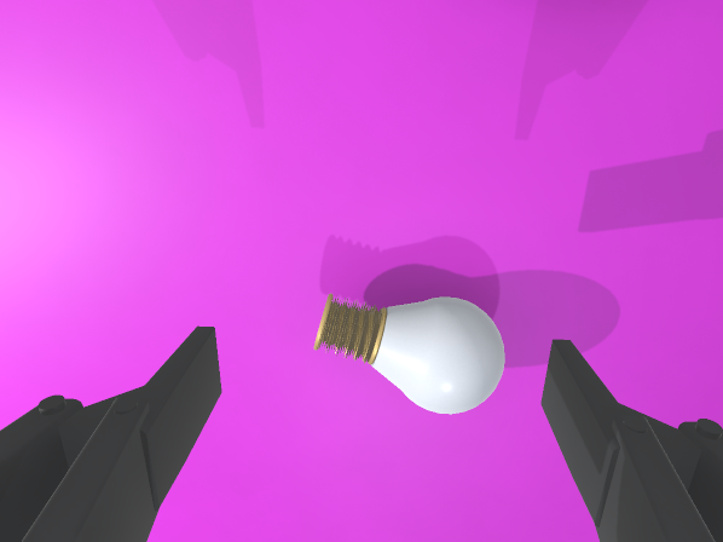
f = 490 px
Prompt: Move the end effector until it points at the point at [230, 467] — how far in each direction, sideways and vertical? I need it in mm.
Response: Jog 87mm to the left and 129mm down.

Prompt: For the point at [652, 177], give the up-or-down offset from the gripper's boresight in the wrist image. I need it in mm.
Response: Shift 35mm up to line up.

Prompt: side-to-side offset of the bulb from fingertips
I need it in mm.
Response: Should be 15mm to the right.

